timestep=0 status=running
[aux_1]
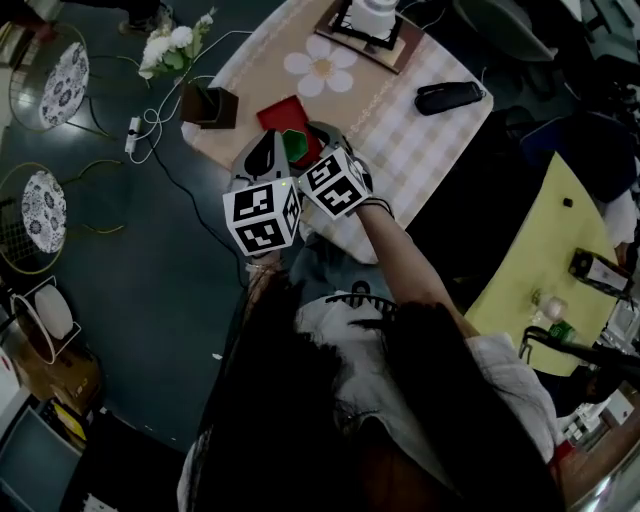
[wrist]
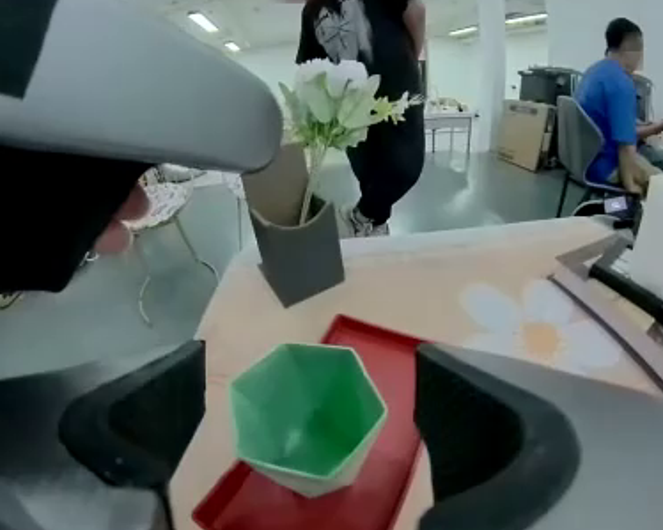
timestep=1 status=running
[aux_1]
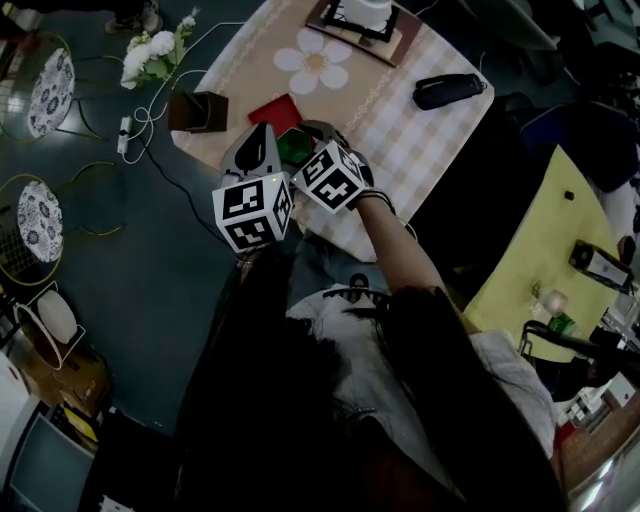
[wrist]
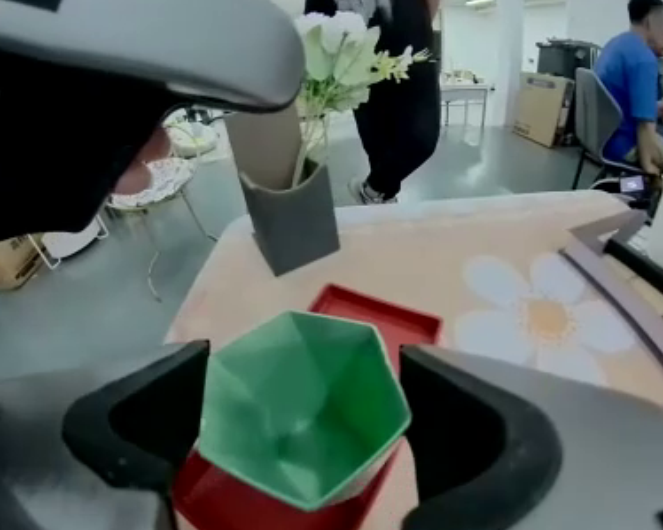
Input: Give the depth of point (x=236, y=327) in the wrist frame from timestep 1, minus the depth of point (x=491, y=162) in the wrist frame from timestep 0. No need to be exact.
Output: -91 in
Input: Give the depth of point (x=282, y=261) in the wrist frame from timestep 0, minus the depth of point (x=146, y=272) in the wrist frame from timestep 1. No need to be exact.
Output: -41 in
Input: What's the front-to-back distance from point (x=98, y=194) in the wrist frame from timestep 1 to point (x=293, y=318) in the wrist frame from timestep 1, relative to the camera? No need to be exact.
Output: About 2 in
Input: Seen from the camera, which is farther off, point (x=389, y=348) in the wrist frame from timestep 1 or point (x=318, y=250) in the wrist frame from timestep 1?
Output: Point (x=318, y=250) in the wrist frame from timestep 1
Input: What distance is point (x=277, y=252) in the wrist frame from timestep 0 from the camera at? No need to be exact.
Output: About 10 in
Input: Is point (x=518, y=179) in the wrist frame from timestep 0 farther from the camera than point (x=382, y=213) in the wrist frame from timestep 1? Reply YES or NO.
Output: YES
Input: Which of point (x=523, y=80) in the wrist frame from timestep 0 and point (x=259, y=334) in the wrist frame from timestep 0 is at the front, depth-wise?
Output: Point (x=259, y=334) in the wrist frame from timestep 0
